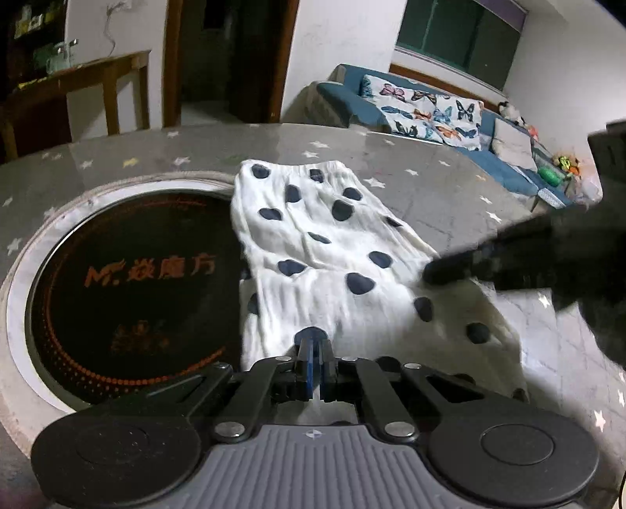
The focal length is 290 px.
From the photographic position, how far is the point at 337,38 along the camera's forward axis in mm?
1521

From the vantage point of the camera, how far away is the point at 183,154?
33.5cm

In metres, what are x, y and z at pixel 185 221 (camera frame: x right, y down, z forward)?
(-0.119, -0.051, 0.247)

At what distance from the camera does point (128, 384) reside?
0.453 ft

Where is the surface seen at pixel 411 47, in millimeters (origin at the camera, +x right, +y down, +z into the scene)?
(965, -2280, 2120)

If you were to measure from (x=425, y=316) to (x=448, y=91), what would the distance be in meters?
2.926

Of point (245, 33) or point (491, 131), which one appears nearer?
point (245, 33)

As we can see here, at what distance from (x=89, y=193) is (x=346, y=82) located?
1948 millimetres

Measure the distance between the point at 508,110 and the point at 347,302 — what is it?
3157 millimetres

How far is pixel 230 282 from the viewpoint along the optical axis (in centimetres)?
20.8

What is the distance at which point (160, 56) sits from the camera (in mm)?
1322

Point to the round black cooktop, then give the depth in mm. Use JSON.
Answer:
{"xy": [128, 281], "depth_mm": 189}

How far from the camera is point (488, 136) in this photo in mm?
2084

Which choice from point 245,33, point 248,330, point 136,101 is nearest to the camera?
point 248,330

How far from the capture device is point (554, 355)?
203mm

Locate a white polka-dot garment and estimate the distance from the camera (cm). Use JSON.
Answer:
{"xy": [332, 270], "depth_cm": 20.7}

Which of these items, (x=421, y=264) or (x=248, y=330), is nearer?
(x=248, y=330)

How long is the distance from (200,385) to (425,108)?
2283 millimetres

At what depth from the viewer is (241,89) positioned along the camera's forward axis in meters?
2.191
